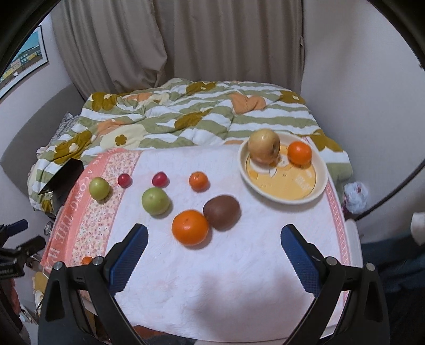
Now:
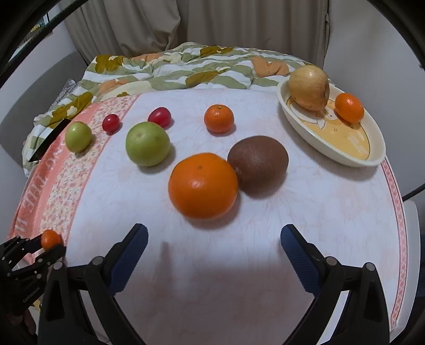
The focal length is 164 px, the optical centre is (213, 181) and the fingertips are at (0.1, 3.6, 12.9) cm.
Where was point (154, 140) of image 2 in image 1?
[160, 201]
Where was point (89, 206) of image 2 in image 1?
[118, 240]
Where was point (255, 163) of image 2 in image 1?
[217, 214]
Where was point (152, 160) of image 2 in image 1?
[159, 211]
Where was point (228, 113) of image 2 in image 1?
[203, 178]
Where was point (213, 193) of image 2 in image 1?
[195, 232]
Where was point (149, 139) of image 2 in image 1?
[157, 201]
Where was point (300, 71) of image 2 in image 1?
[254, 137]
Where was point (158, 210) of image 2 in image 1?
[166, 241]
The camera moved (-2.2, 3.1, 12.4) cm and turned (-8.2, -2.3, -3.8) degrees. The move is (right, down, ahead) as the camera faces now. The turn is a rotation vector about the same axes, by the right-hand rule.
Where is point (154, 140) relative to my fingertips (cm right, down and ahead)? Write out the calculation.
In image 1: (160, 201)
Lens distortion: too large to triangulate
Estimated depth ≈ 15.6 cm
Right of the camera ≈ -6.0 cm
Down from the camera ≈ -4.1 cm
From the fingertips = (right, down, depth) - fingertips = (-6.0, -4.1, 15.6) - (0.1, 3.6, 12.9) = (-6.1, -7.7, 2.7) cm
Between the fingers? no
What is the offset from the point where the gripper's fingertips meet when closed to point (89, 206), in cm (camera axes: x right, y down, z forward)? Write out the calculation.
In image 1: (118, 240)
Lens distortion: too large to triangulate
Estimated depth ≈ 16.5 cm
Right of the camera ≈ -15.9 cm
Down from the camera ≈ 3.3 cm
From the fingertips = (right, down, depth) - fingertips = (-15.9, 3.3, 16.5) - (0.1, 3.6, 12.9) = (-16.0, -0.3, 3.6) cm
Between the fingers? no
